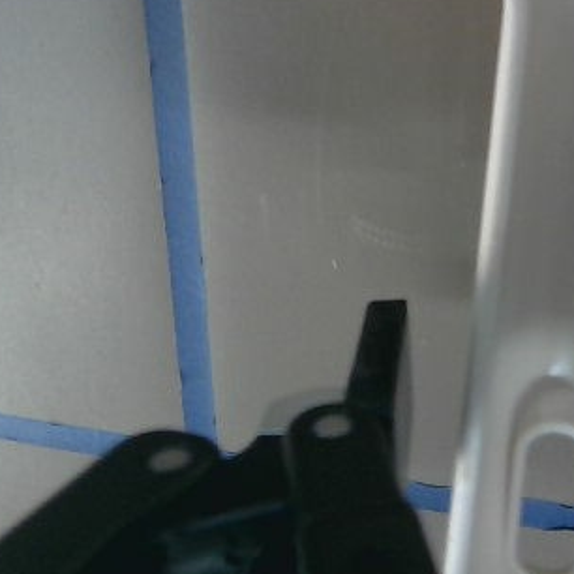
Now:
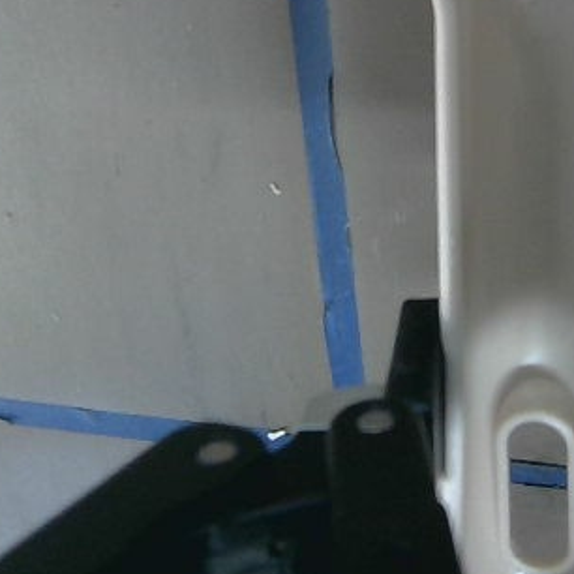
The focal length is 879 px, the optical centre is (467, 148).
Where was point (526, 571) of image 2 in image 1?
moved
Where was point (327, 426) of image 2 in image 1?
on the gripper
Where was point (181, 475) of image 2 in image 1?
on the gripper
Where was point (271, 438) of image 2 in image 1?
out of view
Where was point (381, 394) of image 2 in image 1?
on the gripper
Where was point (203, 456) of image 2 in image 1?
on the gripper
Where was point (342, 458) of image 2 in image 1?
on the gripper
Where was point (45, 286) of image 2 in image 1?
out of view
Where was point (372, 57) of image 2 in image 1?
out of view
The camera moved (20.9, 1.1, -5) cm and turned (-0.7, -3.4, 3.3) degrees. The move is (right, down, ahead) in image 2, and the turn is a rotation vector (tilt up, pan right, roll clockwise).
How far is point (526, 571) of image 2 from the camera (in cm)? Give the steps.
In image 1: it moved, so can't triangulate
Depth ≈ 15.9 cm
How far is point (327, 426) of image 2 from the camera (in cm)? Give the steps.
In image 1: it moves with the camera, so can't triangulate
Depth ≈ 10.8 cm
